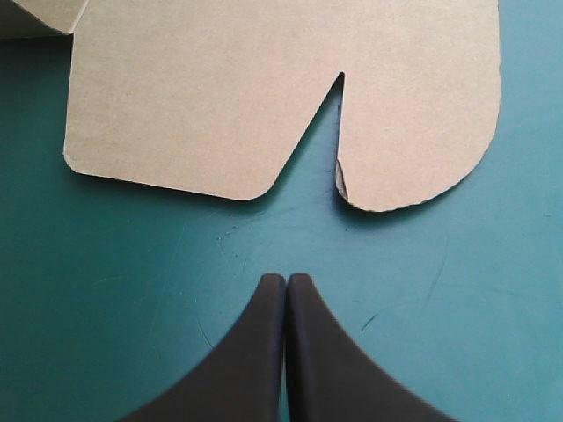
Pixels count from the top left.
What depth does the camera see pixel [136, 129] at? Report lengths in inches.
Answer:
10.6 inches from the camera.
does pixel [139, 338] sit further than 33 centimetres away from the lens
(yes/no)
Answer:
No.
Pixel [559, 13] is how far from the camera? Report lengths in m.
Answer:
Approximately 0.287 metres.
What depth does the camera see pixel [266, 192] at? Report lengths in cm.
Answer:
Somewhere near 24.9 centimetres.
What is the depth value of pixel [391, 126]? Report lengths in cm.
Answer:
It's roughly 25.8 centimetres from the lens.
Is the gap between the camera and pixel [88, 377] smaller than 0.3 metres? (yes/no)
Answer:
Yes.
